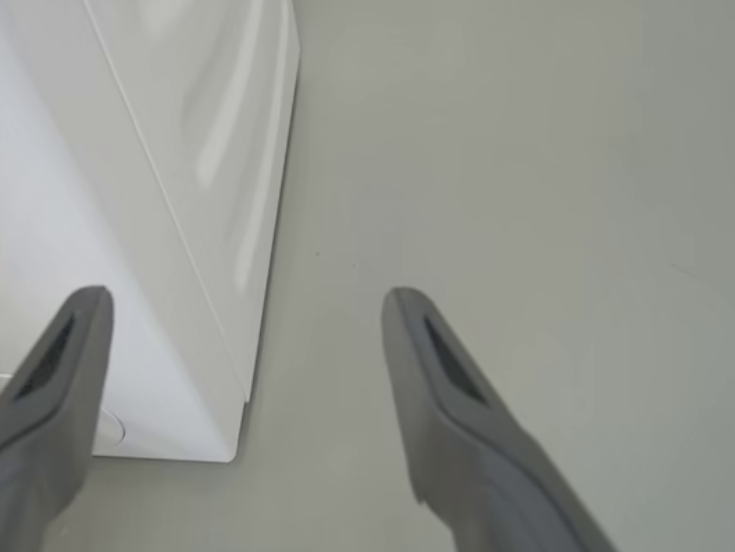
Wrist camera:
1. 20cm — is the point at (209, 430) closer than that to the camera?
nope
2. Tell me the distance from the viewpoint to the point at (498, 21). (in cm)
67.9cm
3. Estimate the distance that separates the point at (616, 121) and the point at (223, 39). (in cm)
33.8cm
